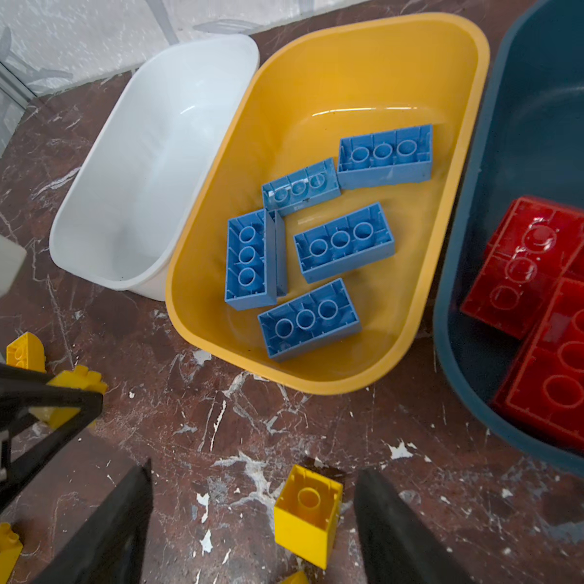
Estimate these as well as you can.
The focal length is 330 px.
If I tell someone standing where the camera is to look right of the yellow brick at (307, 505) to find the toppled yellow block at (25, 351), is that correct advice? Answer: no
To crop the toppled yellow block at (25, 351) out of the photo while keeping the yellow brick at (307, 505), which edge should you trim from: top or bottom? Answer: top
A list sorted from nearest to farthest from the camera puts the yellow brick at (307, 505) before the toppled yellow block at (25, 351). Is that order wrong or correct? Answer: correct
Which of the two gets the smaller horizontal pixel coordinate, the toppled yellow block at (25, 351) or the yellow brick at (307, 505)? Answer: the toppled yellow block
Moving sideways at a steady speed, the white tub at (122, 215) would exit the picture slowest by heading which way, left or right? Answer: right
